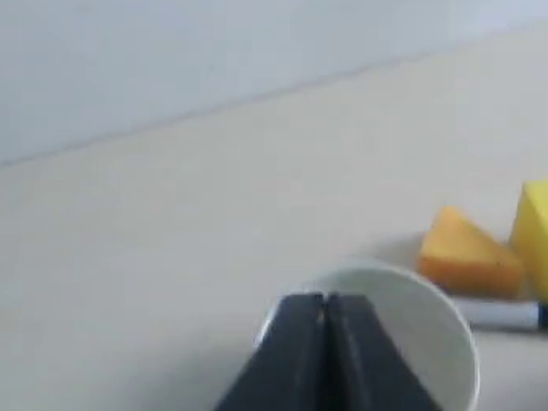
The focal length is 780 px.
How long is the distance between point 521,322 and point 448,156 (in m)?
0.158

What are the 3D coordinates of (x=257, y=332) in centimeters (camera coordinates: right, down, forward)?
(-1.1, 8.3, 52.6)

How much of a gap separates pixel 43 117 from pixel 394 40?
29.2 centimetres

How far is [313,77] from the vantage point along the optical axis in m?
0.660

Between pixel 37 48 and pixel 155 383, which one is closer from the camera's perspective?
pixel 155 383

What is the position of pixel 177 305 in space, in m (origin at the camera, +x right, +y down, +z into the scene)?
(-0.065, 0.067, 0.544)

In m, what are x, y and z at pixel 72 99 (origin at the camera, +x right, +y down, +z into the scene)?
(-0.151, -0.080, 0.599)

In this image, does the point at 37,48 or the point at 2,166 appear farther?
the point at 2,166

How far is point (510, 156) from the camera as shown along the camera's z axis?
1.997ft

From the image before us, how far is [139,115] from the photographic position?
632 mm

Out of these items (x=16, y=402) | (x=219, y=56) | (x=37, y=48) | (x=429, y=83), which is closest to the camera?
(x=16, y=402)

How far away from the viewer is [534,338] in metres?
0.510

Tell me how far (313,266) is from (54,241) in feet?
0.619

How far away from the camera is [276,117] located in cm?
65.3

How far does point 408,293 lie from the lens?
0.482 metres

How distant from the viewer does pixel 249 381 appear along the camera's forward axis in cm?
9.1

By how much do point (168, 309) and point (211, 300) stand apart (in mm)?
29

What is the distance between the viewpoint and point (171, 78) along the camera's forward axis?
0.611m

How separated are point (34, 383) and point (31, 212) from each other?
0.141m

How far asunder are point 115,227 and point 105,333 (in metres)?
0.089

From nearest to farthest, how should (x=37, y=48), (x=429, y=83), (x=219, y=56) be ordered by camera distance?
1. (x=37, y=48)
2. (x=219, y=56)
3. (x=429, y=83)

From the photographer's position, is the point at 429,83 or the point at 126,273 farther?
the point at 429,83

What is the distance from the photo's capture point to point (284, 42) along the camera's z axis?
61.8cm
